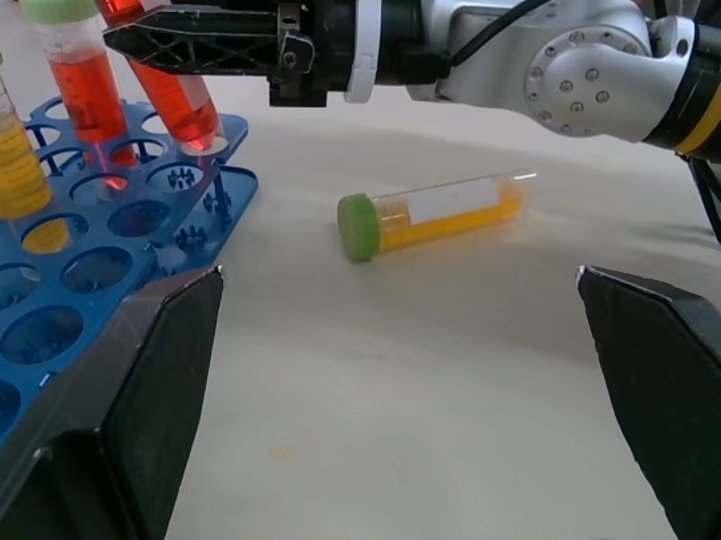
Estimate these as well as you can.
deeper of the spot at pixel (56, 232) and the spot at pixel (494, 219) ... the spot at pixel (494, 219)
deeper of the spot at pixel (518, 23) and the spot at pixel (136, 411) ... the spot at pixel (518, 23)
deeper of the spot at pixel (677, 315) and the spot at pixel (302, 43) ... the spot at pixel (302, 43)
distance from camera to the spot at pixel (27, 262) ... 8.6 inches
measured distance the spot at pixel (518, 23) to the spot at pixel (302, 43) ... 3.7 inches
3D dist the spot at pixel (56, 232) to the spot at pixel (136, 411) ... 8.3 inches
